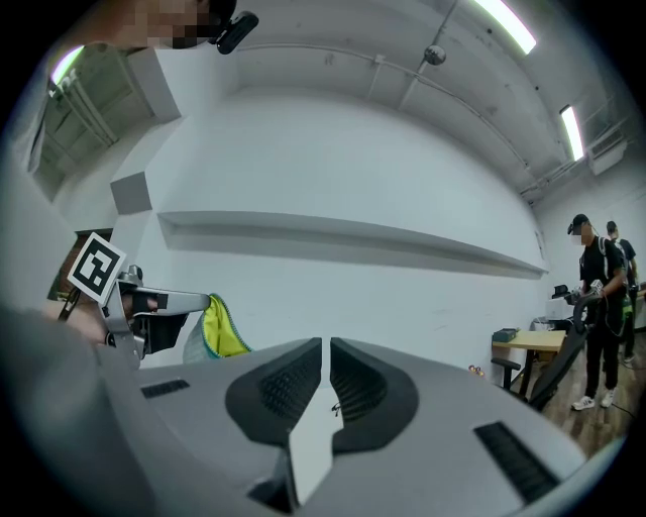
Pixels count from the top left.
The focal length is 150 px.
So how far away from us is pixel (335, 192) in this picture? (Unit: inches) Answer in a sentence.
Pixel (335, 192) has a depth from the camera of 27.1 inches.
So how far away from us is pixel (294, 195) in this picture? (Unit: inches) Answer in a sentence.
Pixel (294, 195) has a depth from the camera of 25.6 inches.
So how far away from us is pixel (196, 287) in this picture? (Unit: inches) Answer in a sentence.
Pixel (196, 287) has a depth from the camera of 24.6 inches.
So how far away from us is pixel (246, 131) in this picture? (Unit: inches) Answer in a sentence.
Pixel (246, 131) has a depth from the camera of 28.9 inches.
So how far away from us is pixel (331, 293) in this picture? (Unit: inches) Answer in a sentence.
Pixel (331, 293) has a depth from the camera of 28.7 inches.
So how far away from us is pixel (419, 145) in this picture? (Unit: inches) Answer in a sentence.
Pixel (419, 145) has a depth from the camera of 38.5 inches.
